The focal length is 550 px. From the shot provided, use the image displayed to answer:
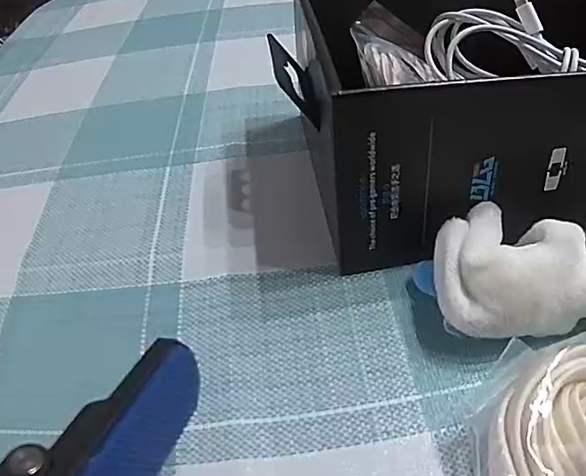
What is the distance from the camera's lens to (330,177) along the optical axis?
0.583 ft

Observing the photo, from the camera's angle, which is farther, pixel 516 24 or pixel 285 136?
pixel 285 136

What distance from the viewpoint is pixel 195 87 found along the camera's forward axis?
321mm

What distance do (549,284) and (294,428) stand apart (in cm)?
8.9

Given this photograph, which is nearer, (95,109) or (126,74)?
(95,109)

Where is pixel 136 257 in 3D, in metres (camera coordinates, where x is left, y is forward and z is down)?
(0.064, 0.216, 0.009)

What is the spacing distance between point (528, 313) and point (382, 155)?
0.218ft

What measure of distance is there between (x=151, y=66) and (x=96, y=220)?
15.4 centimetres

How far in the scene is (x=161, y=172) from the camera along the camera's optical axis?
0.846ft

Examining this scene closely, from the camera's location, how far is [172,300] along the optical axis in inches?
7.79

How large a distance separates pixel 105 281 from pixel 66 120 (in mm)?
147

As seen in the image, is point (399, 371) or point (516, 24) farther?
point (516, 24)

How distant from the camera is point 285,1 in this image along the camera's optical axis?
42.7 centimetres

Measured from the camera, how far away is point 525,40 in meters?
0.218

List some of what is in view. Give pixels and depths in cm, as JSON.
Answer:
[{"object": "black box", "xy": [521, 119], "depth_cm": 16.0}, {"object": "checked tablecloth", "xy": [77, 172], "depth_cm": 26.6}, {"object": "white plush toy", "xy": [557, 283], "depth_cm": 15.2}]

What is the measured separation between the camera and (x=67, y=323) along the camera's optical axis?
0.193 metres

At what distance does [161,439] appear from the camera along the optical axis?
0.335 ft

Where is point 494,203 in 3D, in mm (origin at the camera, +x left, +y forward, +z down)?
(-70, 181, -12)
